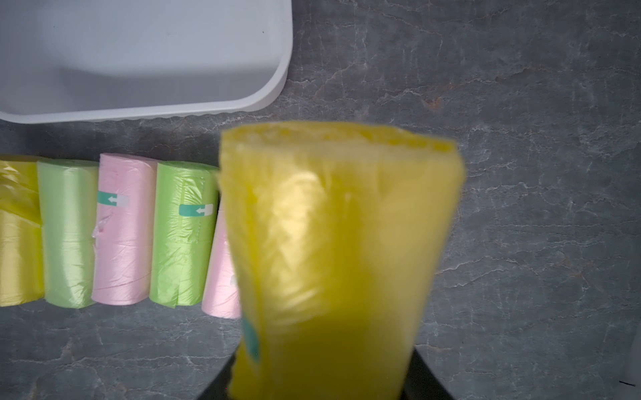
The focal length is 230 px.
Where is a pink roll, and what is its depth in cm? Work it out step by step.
Location: (123, 232)
Endpoints: (118, 304), (128, 155)
Size in the image = sqrt((128 - 118)^2 + (304 - 155)^2) = 149 px
Actual size ≈ 12.8 cm
Distance from the camera = focal length * actual size / size in the image = 230 * 12.8 / 149 = 19.8 cm
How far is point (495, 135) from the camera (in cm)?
24.4
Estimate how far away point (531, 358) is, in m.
0.282
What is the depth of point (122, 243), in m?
0.201
